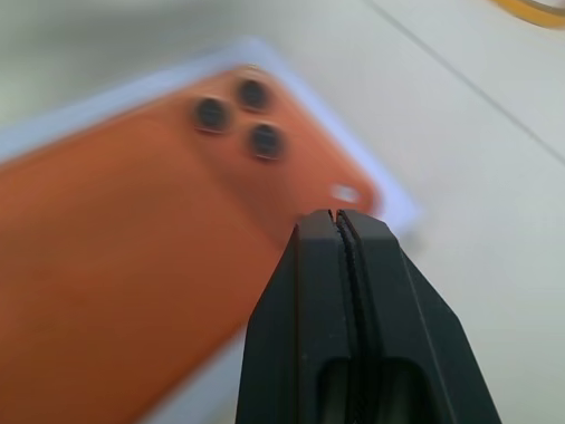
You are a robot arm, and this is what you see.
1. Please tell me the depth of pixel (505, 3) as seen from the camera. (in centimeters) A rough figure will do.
about 33 cm
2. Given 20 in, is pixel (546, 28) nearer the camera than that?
yes
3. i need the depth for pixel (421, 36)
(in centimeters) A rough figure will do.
about 28 cm
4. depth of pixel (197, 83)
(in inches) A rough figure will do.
about 8 in
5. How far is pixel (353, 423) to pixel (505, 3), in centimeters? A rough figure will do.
about 37 cm
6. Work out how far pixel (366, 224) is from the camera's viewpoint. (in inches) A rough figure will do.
about 3 in
